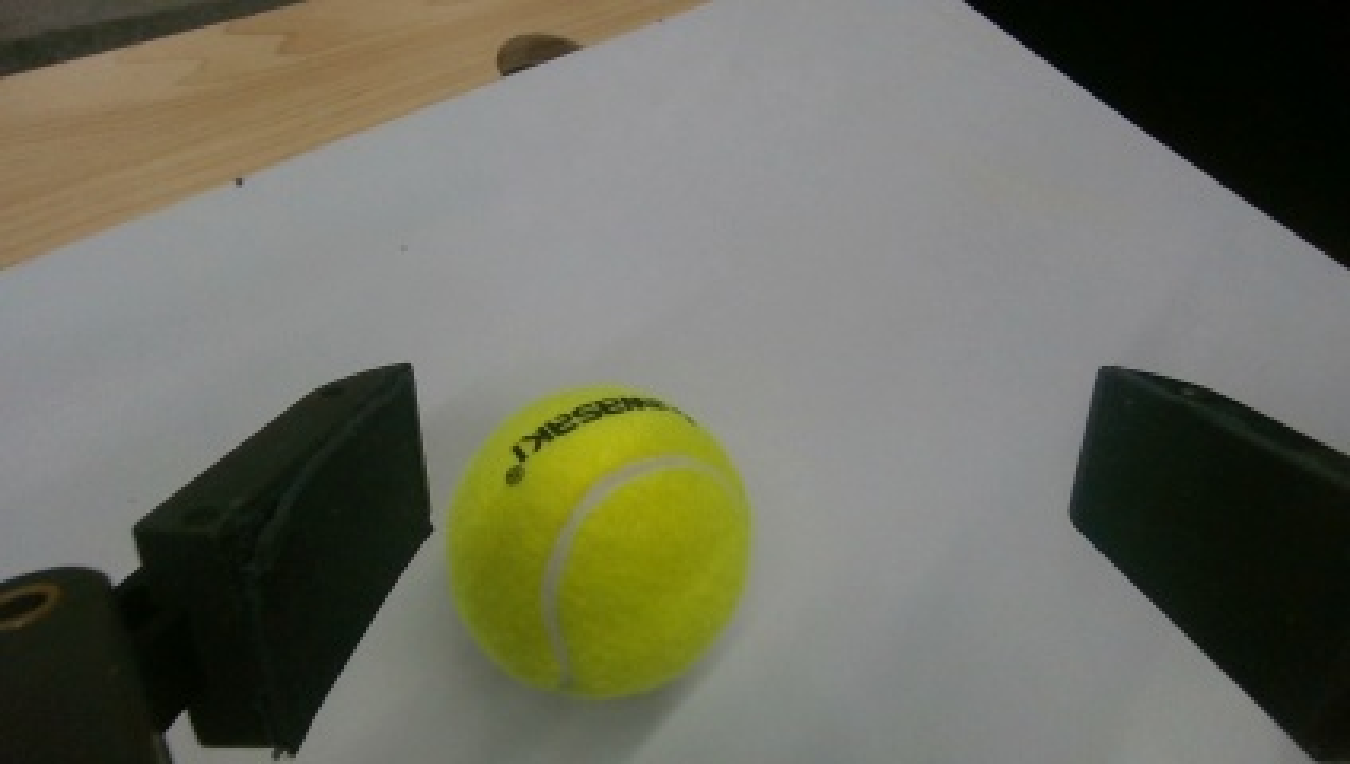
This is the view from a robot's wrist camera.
Operator: Locate the yellow tennis ball with one point. Not visible? Then just say N/A.
Robot: (600, 542)
